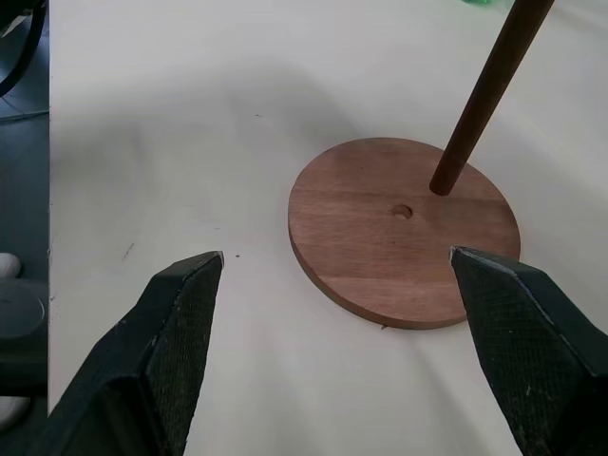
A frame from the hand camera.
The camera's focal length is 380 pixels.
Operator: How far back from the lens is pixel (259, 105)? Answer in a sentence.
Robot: The camera sees pixel (259, 105) at a depth of 30.8 centimetres.
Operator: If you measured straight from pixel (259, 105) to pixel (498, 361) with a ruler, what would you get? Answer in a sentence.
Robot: The straight-line distance between pixel (259, 105) and pixel (498, 361) is 27.4 centimetres.
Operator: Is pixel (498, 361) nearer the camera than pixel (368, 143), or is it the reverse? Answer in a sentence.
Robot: Between pixel (498, 361) and pixel (368, 143), the one closer to the camera is pixel (498, 361).
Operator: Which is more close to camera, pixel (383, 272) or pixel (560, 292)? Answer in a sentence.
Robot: Depth-wise, of pixel (383, 272) and pixel (560, 292), the nearer is pixel (560, 292).
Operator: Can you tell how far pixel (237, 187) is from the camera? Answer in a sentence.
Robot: In this image, the depth of pixel (237, 187) is roughly 25.4 centimetres.
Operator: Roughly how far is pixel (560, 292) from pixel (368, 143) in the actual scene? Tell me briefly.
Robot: Straight-line distance, pixel (560, 292) to pixel (368, 143): 21.4 centimetres.
